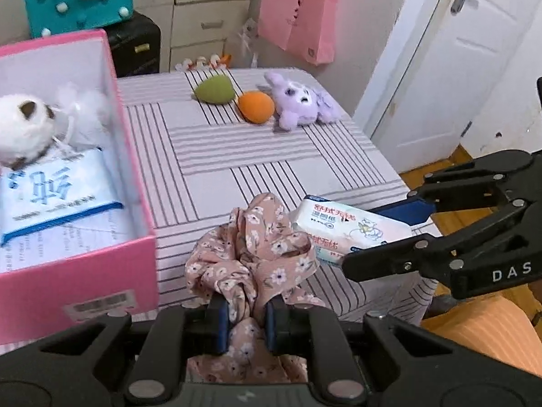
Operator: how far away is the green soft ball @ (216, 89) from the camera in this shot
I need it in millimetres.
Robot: 428 mm
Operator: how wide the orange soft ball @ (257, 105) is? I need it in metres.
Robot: 0.042 m
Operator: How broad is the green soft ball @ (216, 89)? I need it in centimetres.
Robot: 5.0 cm
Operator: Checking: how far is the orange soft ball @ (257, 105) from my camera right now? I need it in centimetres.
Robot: 41.6 cm
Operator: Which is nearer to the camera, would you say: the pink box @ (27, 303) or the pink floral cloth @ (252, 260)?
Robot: the pink floral cloth
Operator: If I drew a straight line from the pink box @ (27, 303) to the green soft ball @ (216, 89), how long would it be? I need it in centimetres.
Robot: 35.0 cm
